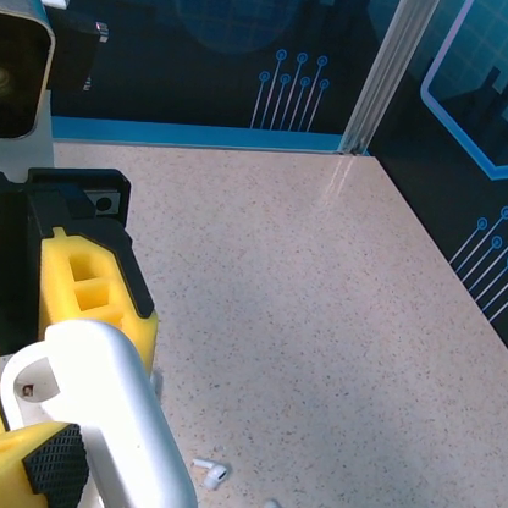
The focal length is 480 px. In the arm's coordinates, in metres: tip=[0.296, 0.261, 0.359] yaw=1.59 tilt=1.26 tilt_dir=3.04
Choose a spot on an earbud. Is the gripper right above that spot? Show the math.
Earbud: at (219, 471)
Going straight down, the gripper lands: below the picture
Error right in the picture ≈ 0.035 m
Error up in the picture ≈ 0.124 m
Picture right, in the arm's axes = (cos(yaw), sin(yaw)) = (cos(1.59), sin(1.59)) = (-0.019, 1.000)
Picture up, in the arm's axes = (-sin(yaw), cos(yaw)) = (-1.000, -0.019)
Move = error right * picture right + error up * picture up = 0.035 * (-0.019, 1.000) + 0.124 * (-1.000, -0.019) = (-0.125, 0.033) m
Goal = tip + move = (0.296, 0.261) + (-0.125, 0.033) = (0.171, 0.294) m
Distance to move = sqrt((-0.125)^2 + 0.033^2) = 0.129 m
Lined up (within 0.02 m)? 0.129 >= 0.02, so no
